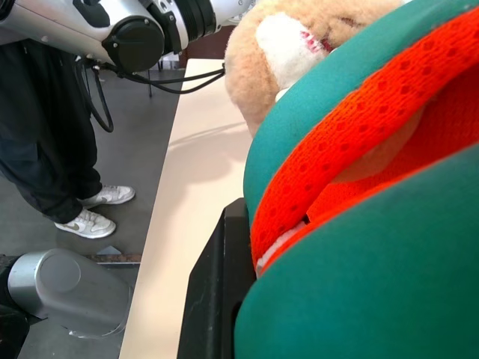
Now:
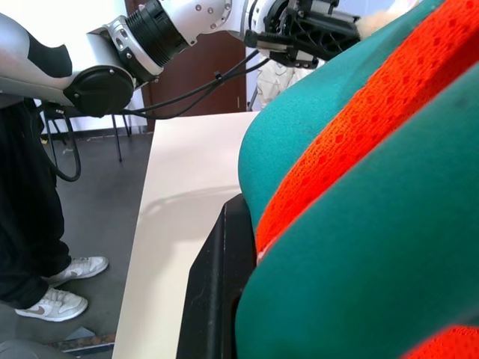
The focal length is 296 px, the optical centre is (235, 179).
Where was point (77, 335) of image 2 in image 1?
[106, 251]
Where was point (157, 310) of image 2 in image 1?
[186, 242]
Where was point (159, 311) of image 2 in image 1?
[188, 243]
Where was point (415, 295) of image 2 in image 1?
on the gripper
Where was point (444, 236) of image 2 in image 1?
on the gripper
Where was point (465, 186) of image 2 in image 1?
on the gripper
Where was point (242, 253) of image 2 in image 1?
on the gripper
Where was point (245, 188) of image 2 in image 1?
on the gripper
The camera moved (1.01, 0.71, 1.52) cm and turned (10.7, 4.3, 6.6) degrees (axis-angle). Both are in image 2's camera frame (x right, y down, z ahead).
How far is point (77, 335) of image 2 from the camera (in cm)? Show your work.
In image 1: (106, 251)
Lens distortion: small
Corrected for the turn = (106, 251) rotated by (-10.7, -4.3, -6.6) degrees = (82, 335)
Disparity in x = 82 - 77 = 5 px, too small to triangulate
Estimated depth: about 89.4 cm
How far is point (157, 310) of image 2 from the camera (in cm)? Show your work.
In image 1: (186, 242)
Lens distortion: small
Corrected for the turn = (186, 242) rotated by (-10.7, -4.3, -6.6) degrees = (171, 311)
Disparity in x = 171 - 157 = 14 px
Pixels from centre = 171 - 235 = -64 px
Depth = (focal length * move right - pixels from centre * move ahead) / disparity = (296 * 1.01 - (-64) * 1.52) / 14 = (298.96 - (-97.28)) / 14 = 396.24 / 14 = 28.3 cm
